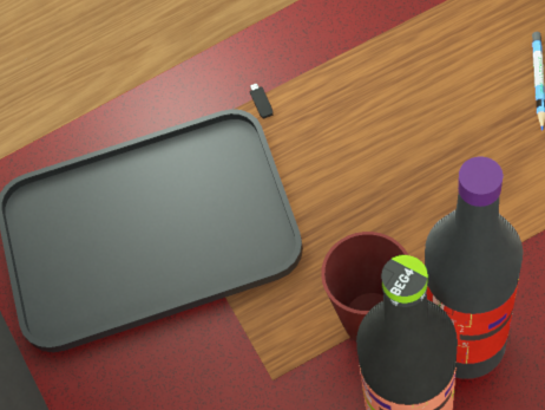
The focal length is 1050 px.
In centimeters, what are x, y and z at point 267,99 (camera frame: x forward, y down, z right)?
(113.3, -11.3, -0.6)

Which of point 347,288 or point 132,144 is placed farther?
point 132,144

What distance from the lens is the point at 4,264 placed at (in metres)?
1.08

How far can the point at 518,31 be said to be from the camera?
1143 millimetres

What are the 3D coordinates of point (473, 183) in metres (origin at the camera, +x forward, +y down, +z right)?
(0.716, -0.015, 0.137)

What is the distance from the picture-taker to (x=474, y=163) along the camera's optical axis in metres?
0.72

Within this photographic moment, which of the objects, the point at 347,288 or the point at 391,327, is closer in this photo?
the point at 391,327

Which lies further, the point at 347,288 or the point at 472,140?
the point at 472,140

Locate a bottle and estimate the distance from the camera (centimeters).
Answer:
[475,268], 78.3 centimeters

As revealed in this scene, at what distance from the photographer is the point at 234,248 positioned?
105.2 cm

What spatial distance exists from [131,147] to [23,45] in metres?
1.25

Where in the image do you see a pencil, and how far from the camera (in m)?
(539, 77), 1.100 m

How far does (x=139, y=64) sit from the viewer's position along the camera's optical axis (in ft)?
7.26

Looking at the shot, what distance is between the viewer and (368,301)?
3.296ft

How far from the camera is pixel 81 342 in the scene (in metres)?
1.02

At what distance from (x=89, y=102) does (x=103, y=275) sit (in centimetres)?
117.9

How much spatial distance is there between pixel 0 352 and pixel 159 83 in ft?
1.26

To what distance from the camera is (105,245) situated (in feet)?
3.52

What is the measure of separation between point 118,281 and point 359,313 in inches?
10.89

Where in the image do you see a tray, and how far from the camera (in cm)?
(145, 229), 107.6 cm
